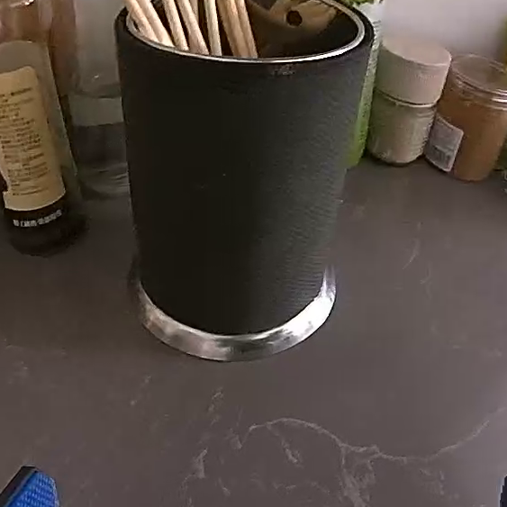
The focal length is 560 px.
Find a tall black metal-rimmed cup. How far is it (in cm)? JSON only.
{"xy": [237, 147], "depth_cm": 19.6}
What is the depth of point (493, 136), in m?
0.380
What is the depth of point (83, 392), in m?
0.265
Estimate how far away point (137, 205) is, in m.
0.247
